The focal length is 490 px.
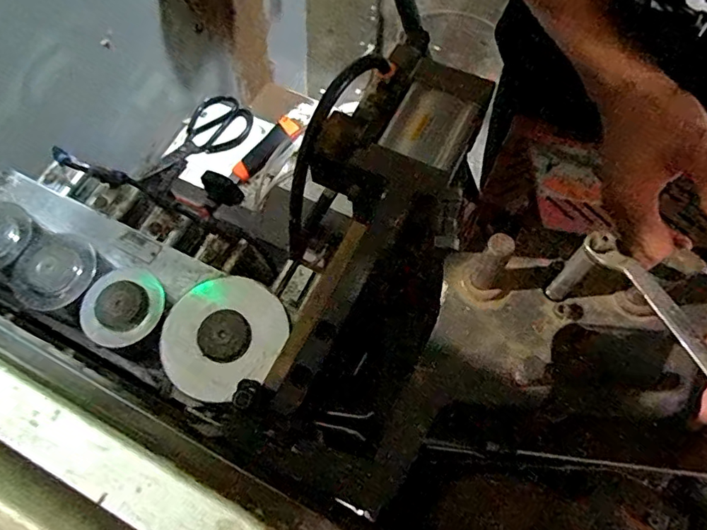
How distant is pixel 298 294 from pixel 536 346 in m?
0.232

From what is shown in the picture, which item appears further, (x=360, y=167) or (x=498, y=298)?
(x=360, y=167)

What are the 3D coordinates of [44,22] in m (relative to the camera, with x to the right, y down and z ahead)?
(-0.336, -0.264, 0.526)

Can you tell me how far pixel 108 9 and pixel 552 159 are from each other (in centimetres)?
55.8

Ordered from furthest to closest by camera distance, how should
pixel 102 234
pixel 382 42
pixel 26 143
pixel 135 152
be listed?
pixel 382 42
pixel 135 152
pixel 26 143
pixel 102 234

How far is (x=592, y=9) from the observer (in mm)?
390

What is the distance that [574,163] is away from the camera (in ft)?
1.797

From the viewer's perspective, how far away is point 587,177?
1.766 feet

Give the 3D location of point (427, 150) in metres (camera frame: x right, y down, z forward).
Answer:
(0.064, -0.100, 0.434)

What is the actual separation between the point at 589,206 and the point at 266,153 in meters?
0.461

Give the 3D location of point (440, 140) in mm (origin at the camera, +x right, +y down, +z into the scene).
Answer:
(77, -110, 438)

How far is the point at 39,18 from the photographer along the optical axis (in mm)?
518

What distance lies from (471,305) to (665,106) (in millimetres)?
212

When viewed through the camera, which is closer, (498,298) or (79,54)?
(498,298)

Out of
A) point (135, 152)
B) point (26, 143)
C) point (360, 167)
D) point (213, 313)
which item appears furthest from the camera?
point (135, 152)

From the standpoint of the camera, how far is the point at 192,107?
79.8cm

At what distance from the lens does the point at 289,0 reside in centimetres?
92.0

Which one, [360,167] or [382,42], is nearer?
[360,167]

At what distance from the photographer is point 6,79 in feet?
1.672

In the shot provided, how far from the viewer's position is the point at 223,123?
788 mm

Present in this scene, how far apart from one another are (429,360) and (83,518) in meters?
0.230

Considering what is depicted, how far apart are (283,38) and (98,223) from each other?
0.624 m

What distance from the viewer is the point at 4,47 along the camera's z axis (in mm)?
498
